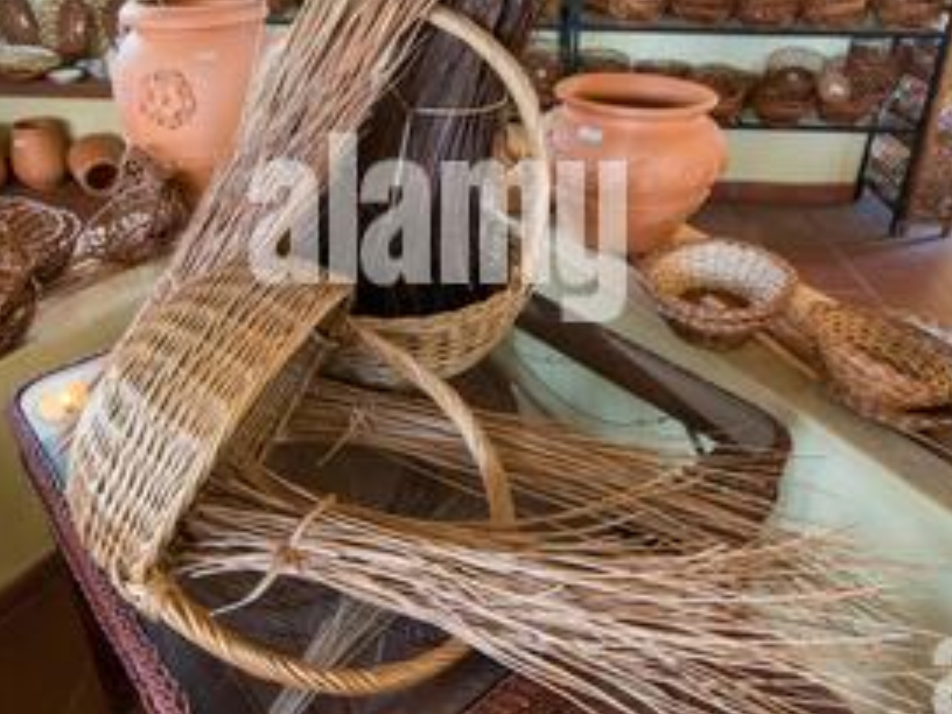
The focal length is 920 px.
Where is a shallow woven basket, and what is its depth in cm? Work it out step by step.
Position in the image: (229, 425)
Edges: (194, 281), (278, 684)
Apparent size = √((278 - 194)² + (684 - 281)²) = 412 px
Real size ≈ 37.1 cm
Depth = focal length × real size / apparent size = 920 × 37.1 / 412 = 82.8 cm
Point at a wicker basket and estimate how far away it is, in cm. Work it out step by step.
Position in the image: (505, 306)
Edges: (432, 372), (523, 68)
Apparent size = √((523 - 432)² + (372 - 68)²) = 317 px
Real size ≈ 35.8 cm
Depth = focal length × real size / apparent size = 920 × 35.8 / 317 = 103.9 cm
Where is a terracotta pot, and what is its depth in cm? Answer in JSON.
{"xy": [187, 75], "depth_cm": 155.7}
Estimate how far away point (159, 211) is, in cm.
167.8
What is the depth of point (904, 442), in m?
1.224
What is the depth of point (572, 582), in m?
0.766
